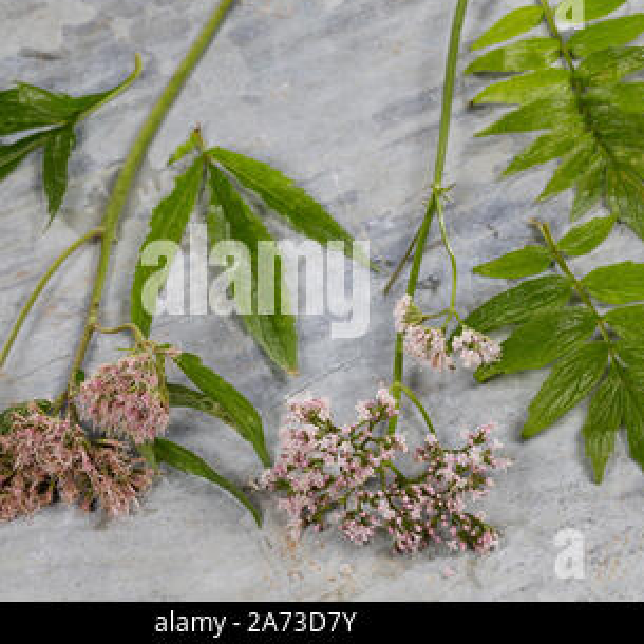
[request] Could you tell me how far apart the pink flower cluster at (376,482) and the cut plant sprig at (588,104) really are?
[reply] 175 millimetres
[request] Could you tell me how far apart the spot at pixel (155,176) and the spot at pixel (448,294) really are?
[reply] 132 millimetres
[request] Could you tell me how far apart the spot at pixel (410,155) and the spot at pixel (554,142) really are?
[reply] 60 millimetres
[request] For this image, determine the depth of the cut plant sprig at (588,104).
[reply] 539 millimetres
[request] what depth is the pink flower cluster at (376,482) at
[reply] 504 millimetres
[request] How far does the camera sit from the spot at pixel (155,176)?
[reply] 563 millimetres
